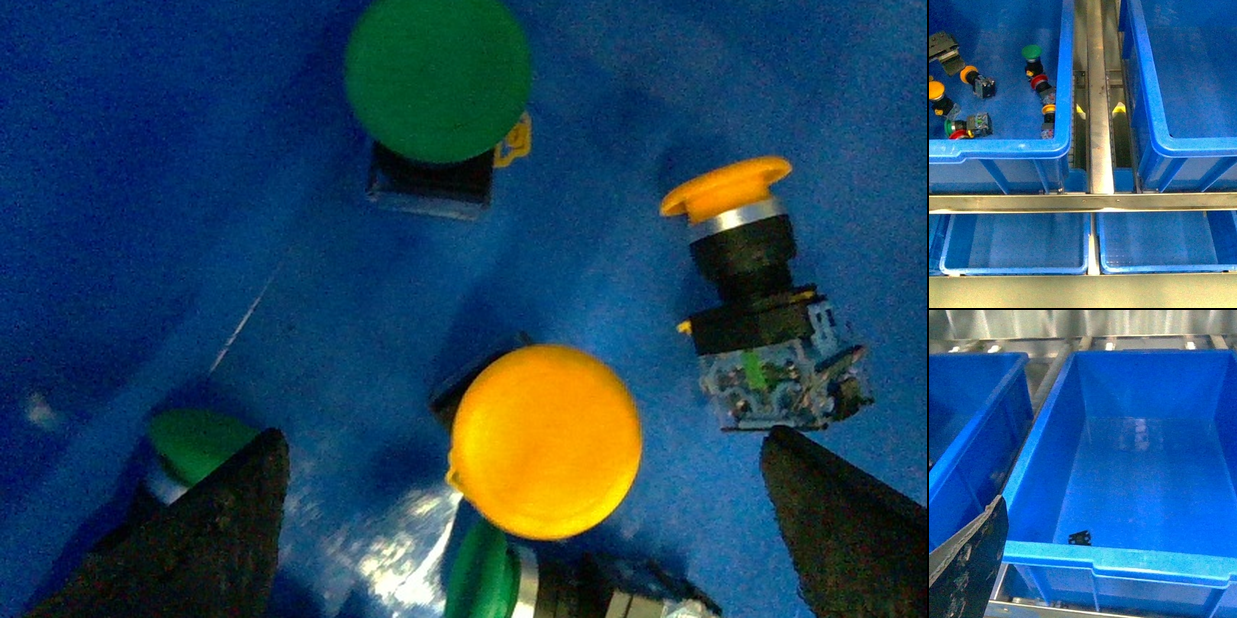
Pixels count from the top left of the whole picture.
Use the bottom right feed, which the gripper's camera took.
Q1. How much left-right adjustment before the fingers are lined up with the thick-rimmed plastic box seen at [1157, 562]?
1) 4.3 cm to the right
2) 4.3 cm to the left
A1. 1

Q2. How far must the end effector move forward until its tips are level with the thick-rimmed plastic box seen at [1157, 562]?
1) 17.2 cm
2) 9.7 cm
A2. 2

